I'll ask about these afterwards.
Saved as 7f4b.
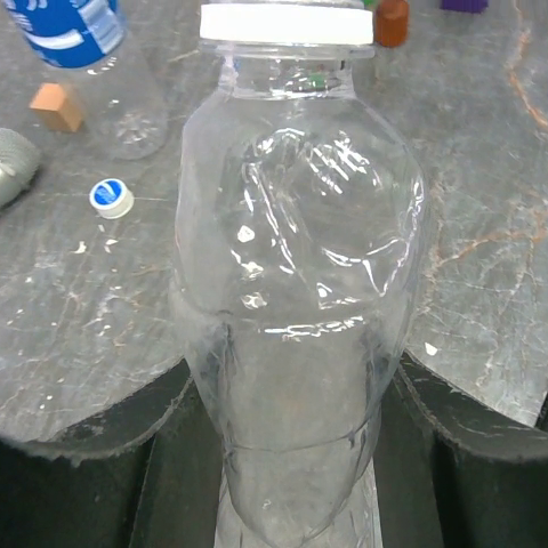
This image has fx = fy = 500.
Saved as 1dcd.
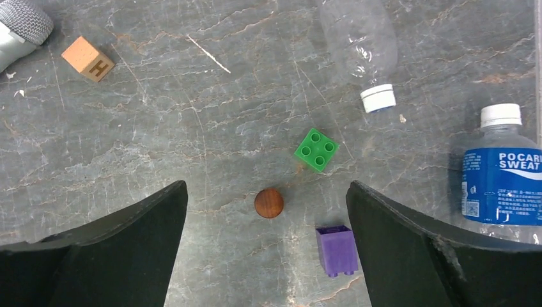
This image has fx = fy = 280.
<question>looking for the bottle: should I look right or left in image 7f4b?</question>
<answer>left</answer>
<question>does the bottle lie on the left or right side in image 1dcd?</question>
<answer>right</answer>
